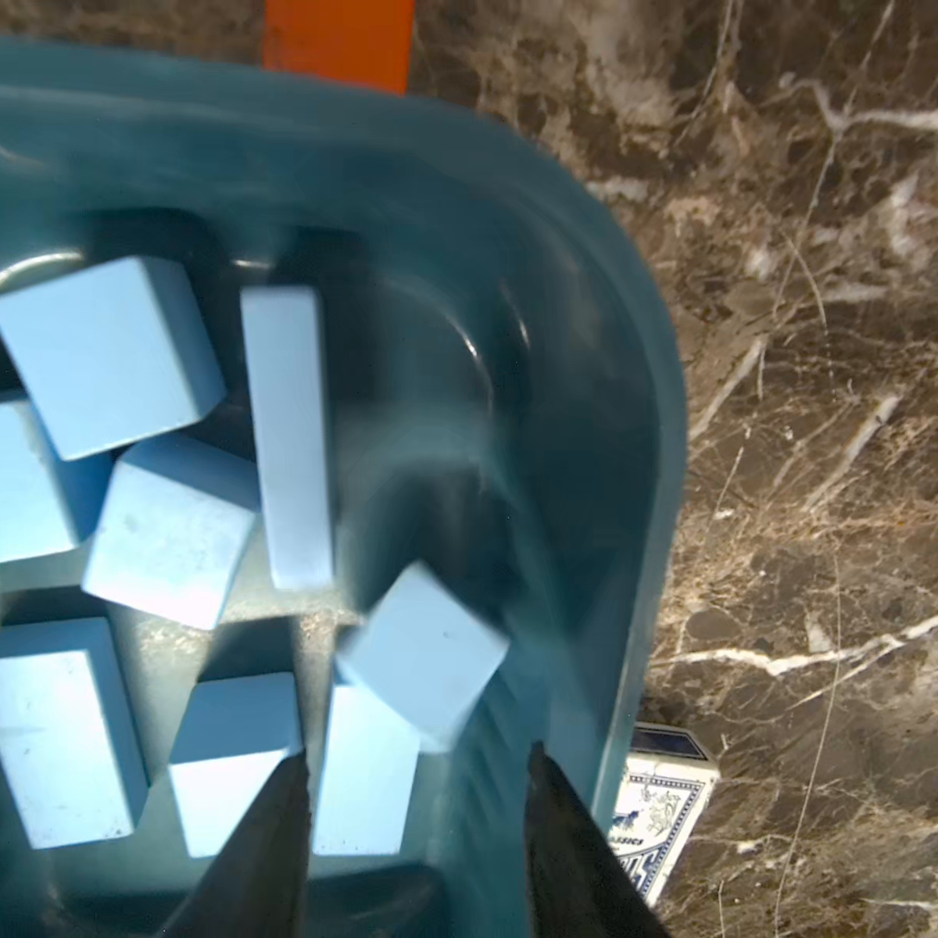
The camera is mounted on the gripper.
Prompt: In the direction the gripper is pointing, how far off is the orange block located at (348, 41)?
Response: 7 centimeters

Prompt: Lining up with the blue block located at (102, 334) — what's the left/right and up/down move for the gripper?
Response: left by 6 centimeters / up by 7 centimeters

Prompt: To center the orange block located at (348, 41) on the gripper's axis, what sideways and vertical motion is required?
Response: left by 1 centimeter / up by 11 centimeters

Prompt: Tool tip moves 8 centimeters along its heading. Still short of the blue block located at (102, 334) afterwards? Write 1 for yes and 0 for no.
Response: 0

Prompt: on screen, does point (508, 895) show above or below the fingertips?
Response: below

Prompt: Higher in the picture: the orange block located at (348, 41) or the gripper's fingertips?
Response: the orange block located at (348, 41)

